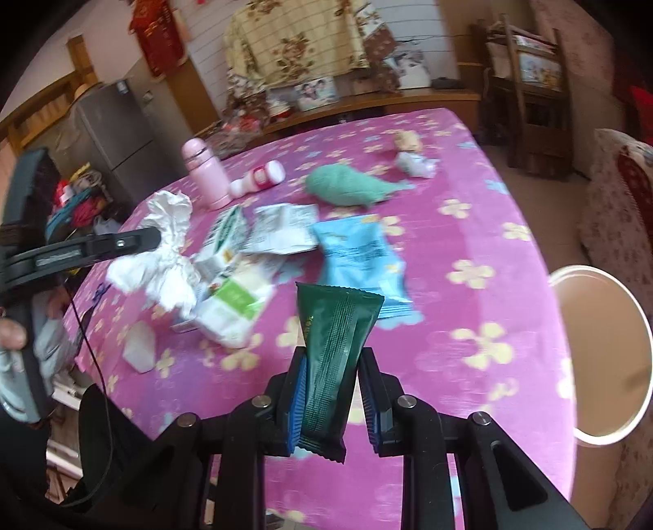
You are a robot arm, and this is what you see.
how far away is the small white scrap at column 141, row 347 from the light blue snack bag at column 363, row 261
Measure in cm.
Around 28.4 centimetres
How far is the small white scrap at column 141, row 347 from me, looking through this camera, in cm?
Around 24.2 centimetres
Please give distance of the crumpled white tissue at column 163, row 257 from the milk carton at column 225, row 237. Measure in cm.
Around 13.6 centimetres
Can you tell me which is farther away, the white-and-green pack at column 233, row 310 or pixel column 409, row 345?
The white-and-green pack at column 233, row 310
From where the camera sits, does the dark green packet at column 335, row 355 lie nearer than the crumpled white tissue at column 163, row 257?
Yes
